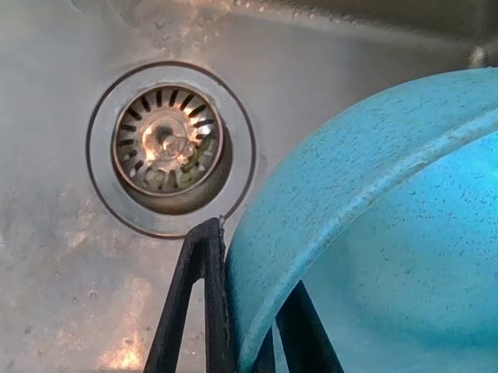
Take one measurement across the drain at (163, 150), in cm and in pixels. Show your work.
Physical size ≈ 11.4 cm
Edge pixels: (93, 181), (244, 115)
Size in pixels = sqrt((244 - 93)^2 + (181 - 115)^2) = 165 px
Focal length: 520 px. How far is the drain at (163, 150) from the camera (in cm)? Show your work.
Distance from the camera = focal length * physical size / size in pixels = 520 * 11.4 / 165 = 35.9 cm
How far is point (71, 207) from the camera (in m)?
0.330
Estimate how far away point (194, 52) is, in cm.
34.3
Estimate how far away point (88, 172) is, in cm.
33.2
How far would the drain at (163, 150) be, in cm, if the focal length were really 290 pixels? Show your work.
Distance from the camera = focal length * physical size / size in pixels = 290 * 11.4 / 165 = 20.0 cm
